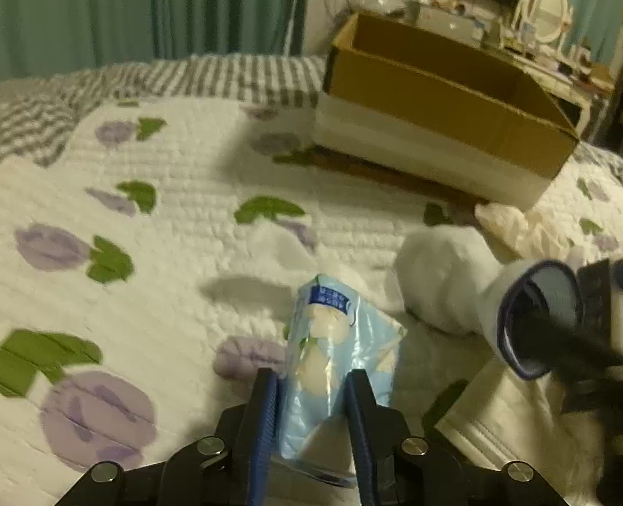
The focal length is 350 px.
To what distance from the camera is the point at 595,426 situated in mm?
131

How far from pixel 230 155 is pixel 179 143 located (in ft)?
0.183

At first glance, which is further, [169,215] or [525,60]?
[525,60]

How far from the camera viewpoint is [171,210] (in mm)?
270

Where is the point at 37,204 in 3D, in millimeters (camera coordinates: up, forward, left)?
(39, 184, 183)

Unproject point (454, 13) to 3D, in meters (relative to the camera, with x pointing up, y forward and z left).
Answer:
(1.303, 1.451, -0.746)

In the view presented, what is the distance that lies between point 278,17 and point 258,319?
7.124ft

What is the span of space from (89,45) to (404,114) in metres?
1.490

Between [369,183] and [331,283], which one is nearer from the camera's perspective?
[331,283]

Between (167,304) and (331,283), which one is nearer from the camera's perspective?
(331,283)

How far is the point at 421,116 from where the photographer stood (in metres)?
0.252

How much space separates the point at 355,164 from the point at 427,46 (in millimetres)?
200

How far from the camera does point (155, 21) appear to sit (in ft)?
5.308

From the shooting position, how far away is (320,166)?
0.325 metres

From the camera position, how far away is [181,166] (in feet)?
0.993

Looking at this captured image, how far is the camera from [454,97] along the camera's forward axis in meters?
0.233

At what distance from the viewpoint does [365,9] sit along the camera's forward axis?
1.520m
